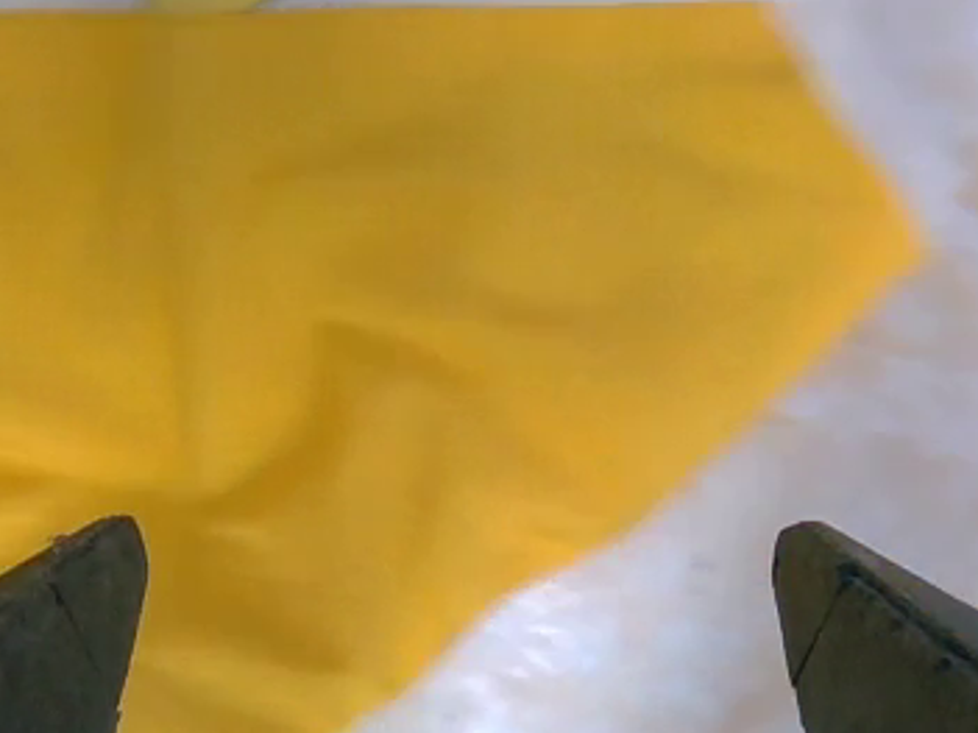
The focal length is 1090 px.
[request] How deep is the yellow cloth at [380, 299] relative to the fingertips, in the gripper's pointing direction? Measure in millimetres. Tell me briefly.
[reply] Something like 100 millimeters.
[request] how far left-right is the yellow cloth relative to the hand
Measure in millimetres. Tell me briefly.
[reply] Probably 19 millimeters to the left.
